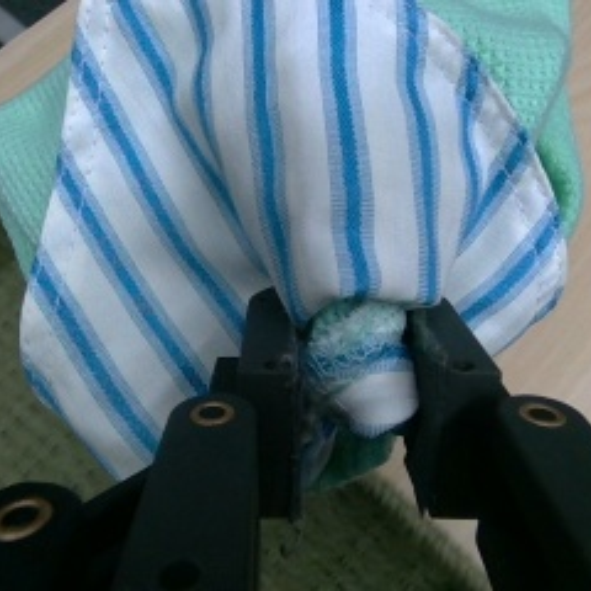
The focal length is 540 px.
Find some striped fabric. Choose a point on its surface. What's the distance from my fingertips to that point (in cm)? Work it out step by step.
Where the fingertips would meet: at (346, 326), depth ≈ 11.2 cm
Striped fabric: at (299, 156), depth ≈ 8.2 cm
Ahead = object depth − fingertip depth = 8.2 − 11.2 = -3.0 cm
Right of the fingertips ≈ -1.0 cm
Down from the fingertips ≈ -2.8 cm
Straight-line distance = √(ahead² + right² + down²) = √((-3.0)² + (-1.0)² + (-2.8)²) = 4.2 cm
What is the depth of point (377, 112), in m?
0.082
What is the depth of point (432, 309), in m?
0.092
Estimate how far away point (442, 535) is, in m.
0.260
